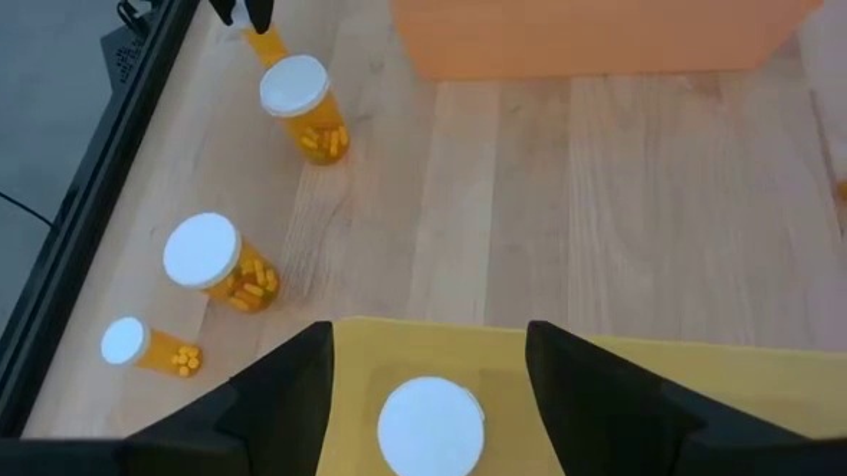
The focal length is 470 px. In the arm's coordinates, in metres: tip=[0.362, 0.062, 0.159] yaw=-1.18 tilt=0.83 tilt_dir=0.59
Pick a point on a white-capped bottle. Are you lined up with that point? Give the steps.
White-capped bottle: at (432, 429)
Going straight down, the gripper lands at: (463, 409)
Gap right in the image ~ -0.013 m
Gap up in the image ~ -0.009 m
Image right, in the arm's axes = (cos(yaw), sin(yaw)) = (cos(-1.18), sin(-1.18)) = (0.381, -0.925)
Image up, in the arm's axes = (-sin(yaw), cos(yaw)) = (0.925, 0.381)
Move = gap right * image right + gap up * image up = -0.013 * (0.381, -0.925) + (-0.009) * (0.925, 0.381) = (-0.013, 0.009) m
New position = tip + move = (0.362, 0.062) + (-0.013, 0.009) = (0.349, 0.071) m
Distance to move = sqrt((-0.013)**2 + 0.009**2) = 0.016 m
Lined up (within 0.02 m)? 0.016 < 0.02, so yes
